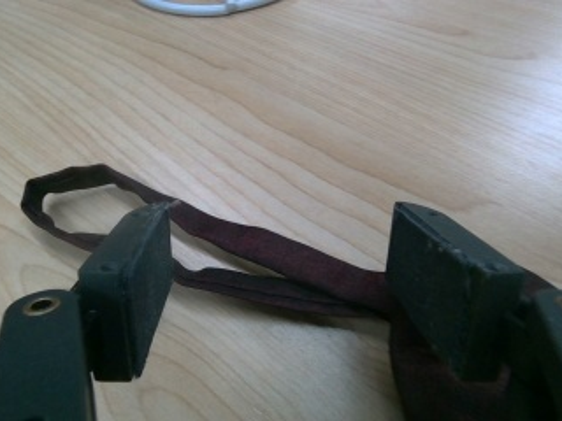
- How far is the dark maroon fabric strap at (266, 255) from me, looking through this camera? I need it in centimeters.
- Maybe 13.5 cm.
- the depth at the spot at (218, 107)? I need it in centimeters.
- Close to 17.8 cm.
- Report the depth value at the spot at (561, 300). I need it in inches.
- Depth: 2.6 in.
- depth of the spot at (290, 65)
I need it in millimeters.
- Its depth is about 193 mm.
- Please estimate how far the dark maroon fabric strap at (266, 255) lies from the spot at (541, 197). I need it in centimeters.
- I'd say 10.7 cm.
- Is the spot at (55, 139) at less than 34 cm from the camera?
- Yes.
